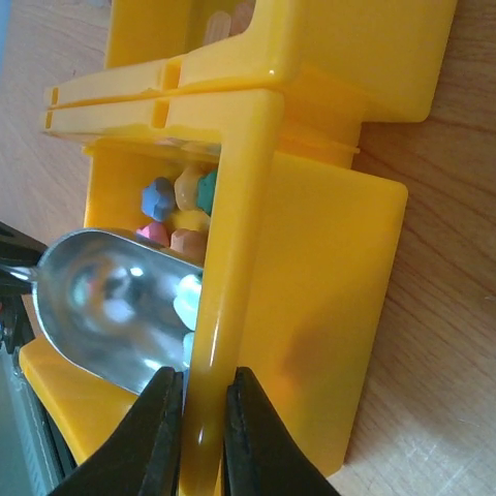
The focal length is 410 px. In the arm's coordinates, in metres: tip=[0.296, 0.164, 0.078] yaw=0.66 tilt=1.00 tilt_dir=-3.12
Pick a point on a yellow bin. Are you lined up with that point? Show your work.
Yellow bin: at (304, 231)
Spot straight below the gripper: (290, 373)
Gap right in the picture ≈ 0.013 m
Gap up in the picture ≈ 0.038 m
Picture right, in the arm's axes = (cos(yaw), sin(yaw)) = (cos(0.66), sin(0.66)) = (0.790, 0.613)
Picture up, in the arm's axes = (-sin(yaw), cos(yaw)) = (-0.613, 0.790)
Move = gap right × picture right + gap up × picture up = 0.013 × (0.790, 0.613) + 0.038 × (-0.613, 0.790) = (-0.013, 0.038) m
New position = tip + move = (0.296, 0.164) + (-0.013, 0.038) = (0.283, 0.202) m
Length of the move = √((-0.013)² + 0.038²) = 0.040 m
Lined up (within 0.02 m)? 0.040 ≥ 0.02, so no
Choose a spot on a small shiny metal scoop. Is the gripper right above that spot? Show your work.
Small shiny metal scoop: at (104, 284)
Spot straight below the gripper: (290, 373)
Gap right in the picture ≈ -0.071 m
Gap up in the picture ≈ 0.023 m
Picture right, in the arm's axes = (cos(yaw), sin(yaw)) = (cos(0.66), sin(0.66)) = (0.790, 0.613)
Picture up, in the arm's axes = (-sin(yaw), cos(yaw)) = (-0.613, 0.790)
Move = gap right × picture right + gap up × picture up = -0.071 × (0.790, 0.613) + 0.023 × (-0.613, 0.790) = (-0.070, -0.025) m
New position = tip + move = (0.296, 0.164) + (-0.070, -0.025) = (0.226, 0.139) m
Length of the move = √((-0.070)² + (-0.025)²) = 0.074 m
Lined up (within 0.02 m)? 0.074 ≥ 0.02, so no
